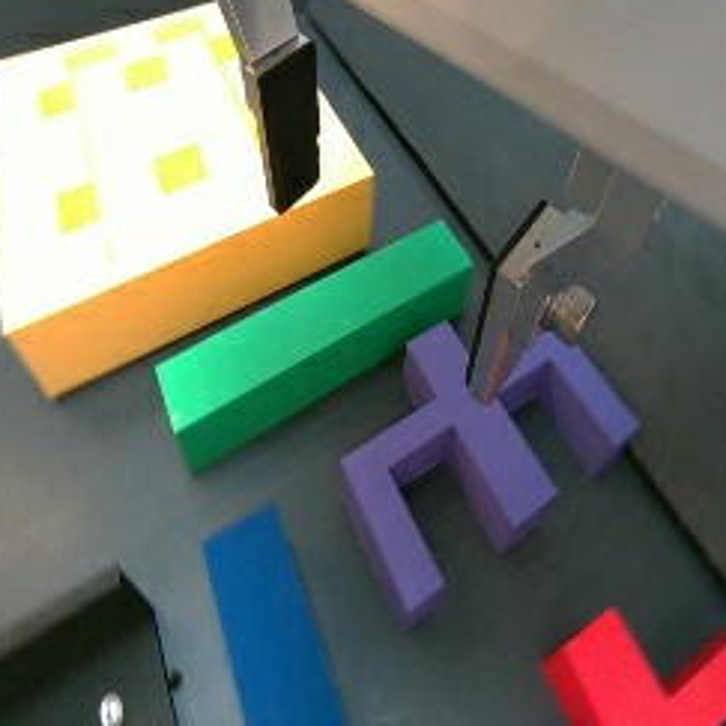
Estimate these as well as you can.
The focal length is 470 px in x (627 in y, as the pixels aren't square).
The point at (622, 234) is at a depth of 9.8 centimeters.
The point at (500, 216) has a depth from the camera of 34.7 centimeters.
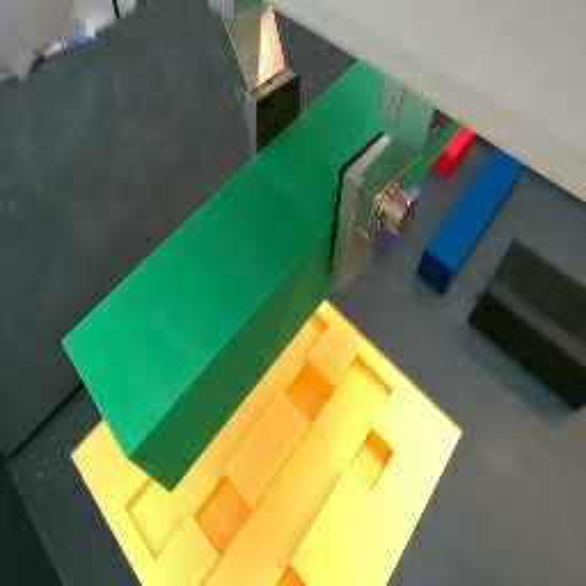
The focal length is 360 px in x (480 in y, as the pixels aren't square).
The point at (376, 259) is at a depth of 44.1 centimeters.
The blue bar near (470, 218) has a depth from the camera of 41.9 centimeters.
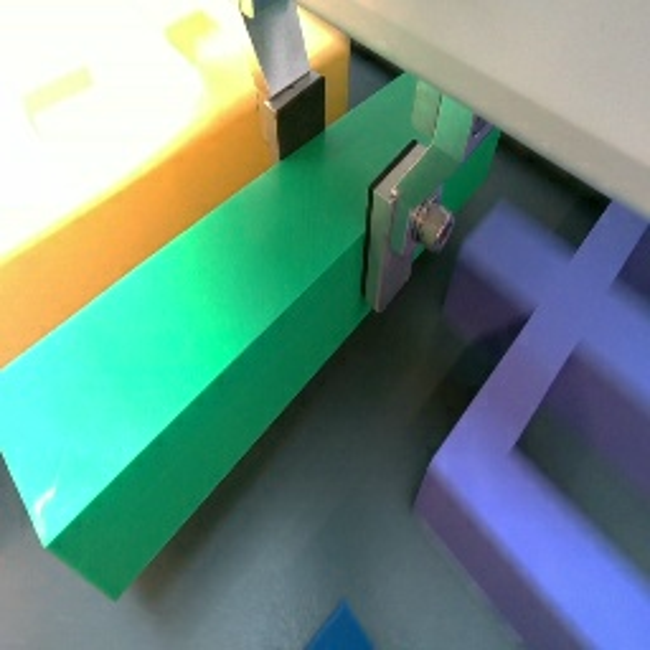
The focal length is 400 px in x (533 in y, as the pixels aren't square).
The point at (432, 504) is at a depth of 12.5 centimeters.
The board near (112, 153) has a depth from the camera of 14.6 centimeters.
